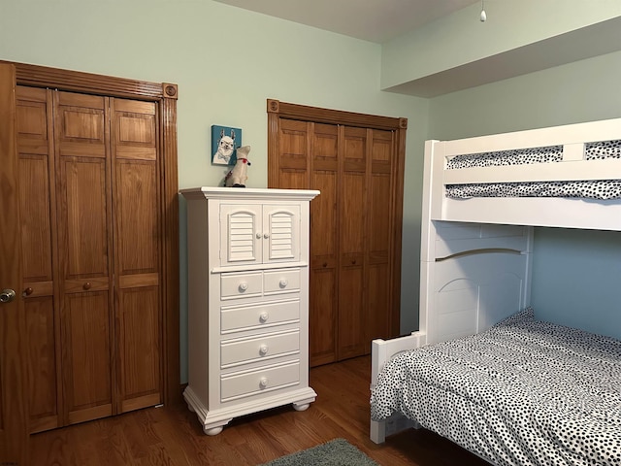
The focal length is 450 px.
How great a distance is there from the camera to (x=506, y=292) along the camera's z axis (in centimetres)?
300

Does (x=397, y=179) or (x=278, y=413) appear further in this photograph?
(x=397, y=179)

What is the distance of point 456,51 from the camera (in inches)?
115

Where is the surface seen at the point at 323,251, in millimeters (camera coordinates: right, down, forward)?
(100, 145, 3455)

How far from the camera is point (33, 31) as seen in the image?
234 centimetres

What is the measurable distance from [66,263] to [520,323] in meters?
2.82

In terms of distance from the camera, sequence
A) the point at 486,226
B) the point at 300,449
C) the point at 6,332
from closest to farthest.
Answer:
the point at 6,332 → the point at 300,449 → the point at 486,226

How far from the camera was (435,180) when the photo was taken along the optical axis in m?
2.53

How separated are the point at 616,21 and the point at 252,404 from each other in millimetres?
2760

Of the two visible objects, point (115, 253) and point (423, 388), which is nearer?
point (423, 388)

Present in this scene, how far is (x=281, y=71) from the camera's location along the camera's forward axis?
10.2 ft

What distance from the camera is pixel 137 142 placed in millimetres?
2678

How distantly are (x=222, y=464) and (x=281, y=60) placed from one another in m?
2.50

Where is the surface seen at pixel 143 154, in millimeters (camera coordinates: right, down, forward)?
(-1001, -467, 2699)

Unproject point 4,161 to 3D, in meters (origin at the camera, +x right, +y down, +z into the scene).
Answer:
(-1.33, -0.31, 1.96)

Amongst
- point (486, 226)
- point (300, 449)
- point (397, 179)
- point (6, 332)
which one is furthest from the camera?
point (397, 179)

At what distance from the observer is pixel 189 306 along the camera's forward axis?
281 centimetres

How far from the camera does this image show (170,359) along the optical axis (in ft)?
9.35

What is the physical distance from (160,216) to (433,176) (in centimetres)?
163

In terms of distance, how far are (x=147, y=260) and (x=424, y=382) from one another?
1.74 metres

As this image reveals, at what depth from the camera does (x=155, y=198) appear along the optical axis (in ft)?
9.00

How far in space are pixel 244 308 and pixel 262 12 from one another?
6.25 ft
